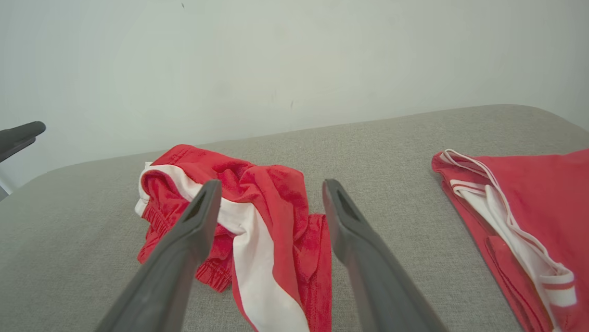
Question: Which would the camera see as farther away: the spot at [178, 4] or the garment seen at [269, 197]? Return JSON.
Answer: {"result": "spot at [178, 4]"}

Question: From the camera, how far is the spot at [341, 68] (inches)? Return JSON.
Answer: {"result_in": 20.9}

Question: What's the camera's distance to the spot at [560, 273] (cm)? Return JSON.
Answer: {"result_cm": 15.4}

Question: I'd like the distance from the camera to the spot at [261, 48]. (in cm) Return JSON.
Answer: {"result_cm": 51.6}

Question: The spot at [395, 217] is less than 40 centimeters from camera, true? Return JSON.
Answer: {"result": true}

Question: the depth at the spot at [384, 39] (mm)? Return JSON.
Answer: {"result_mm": 495}

